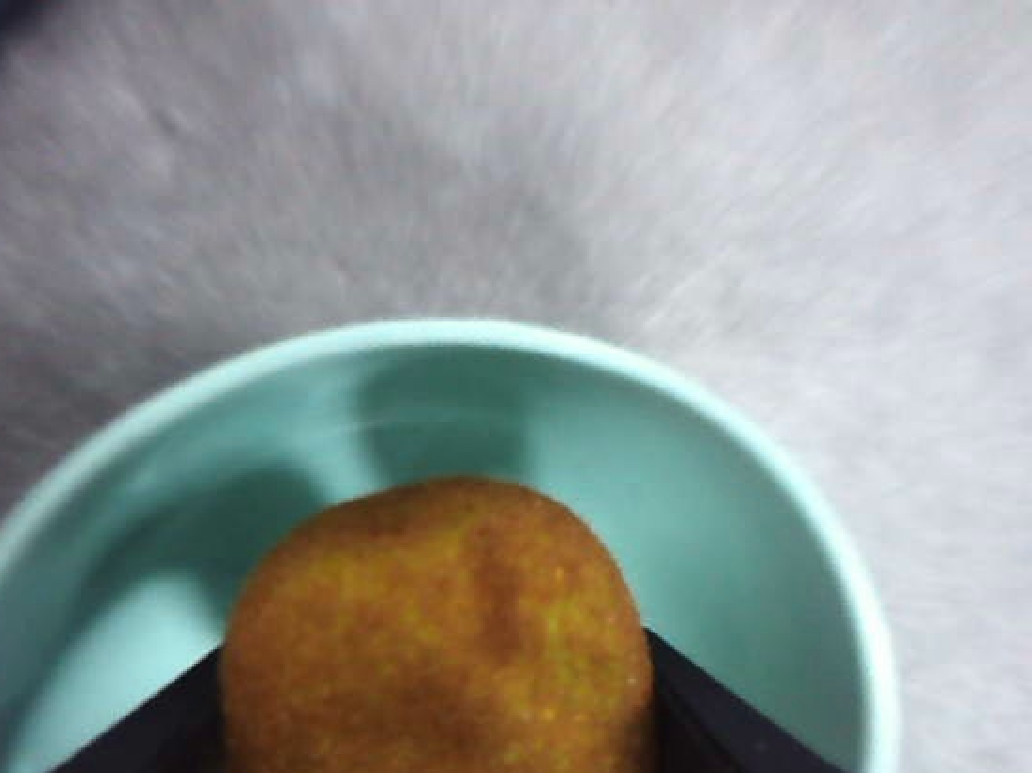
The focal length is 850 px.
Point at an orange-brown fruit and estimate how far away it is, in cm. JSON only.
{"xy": [434, 668], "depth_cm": 8.7}
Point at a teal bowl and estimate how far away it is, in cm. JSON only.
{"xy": [108, 579], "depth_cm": 12.9}
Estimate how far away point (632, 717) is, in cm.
9.4
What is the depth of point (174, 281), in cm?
14.5
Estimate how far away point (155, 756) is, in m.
0.09
